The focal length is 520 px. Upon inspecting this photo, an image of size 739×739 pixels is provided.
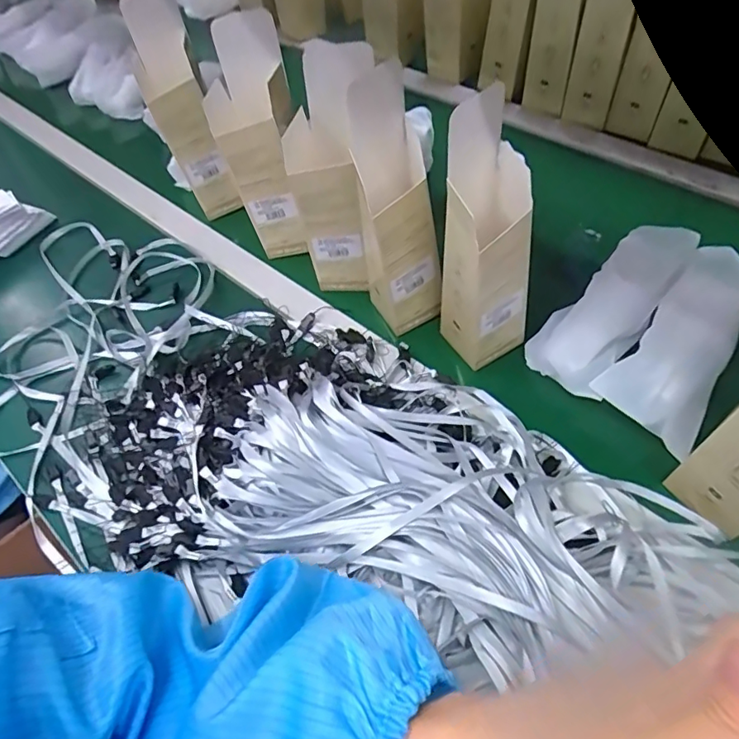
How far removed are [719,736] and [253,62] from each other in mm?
588

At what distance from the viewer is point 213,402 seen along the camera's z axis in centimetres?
46.6

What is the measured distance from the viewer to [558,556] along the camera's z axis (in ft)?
1.225

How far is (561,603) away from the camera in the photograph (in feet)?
1.138

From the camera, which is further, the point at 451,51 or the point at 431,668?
the point at 451,51

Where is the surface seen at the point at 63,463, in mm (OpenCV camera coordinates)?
(-297, 91, 503)

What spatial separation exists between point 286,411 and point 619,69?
645 millimetres

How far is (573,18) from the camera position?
67.4cm

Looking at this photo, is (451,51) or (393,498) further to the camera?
(451,51)

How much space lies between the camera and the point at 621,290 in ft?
1.653

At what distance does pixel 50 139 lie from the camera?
878 millimetres

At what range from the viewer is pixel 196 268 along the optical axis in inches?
24.95

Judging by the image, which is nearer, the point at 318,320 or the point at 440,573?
the point at 440,573

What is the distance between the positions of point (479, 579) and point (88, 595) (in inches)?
10.00

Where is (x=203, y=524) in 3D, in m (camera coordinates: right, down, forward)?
(-0.132, 0.124, 0.415)

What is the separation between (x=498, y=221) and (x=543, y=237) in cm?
42.4

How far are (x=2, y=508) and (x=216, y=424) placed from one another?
527 mm

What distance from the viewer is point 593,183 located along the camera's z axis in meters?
0.732

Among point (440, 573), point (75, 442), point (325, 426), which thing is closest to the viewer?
point (440, 573)

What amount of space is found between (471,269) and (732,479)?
236mm

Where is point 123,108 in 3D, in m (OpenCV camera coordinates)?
(-0.444, -0.471, 0.938)

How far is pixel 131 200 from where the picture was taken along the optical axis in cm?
80.3

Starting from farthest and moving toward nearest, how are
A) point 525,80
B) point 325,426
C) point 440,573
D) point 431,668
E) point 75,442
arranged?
point 525,80 → point 75,442 → point 325,426 → point 440,573 → point 431,668
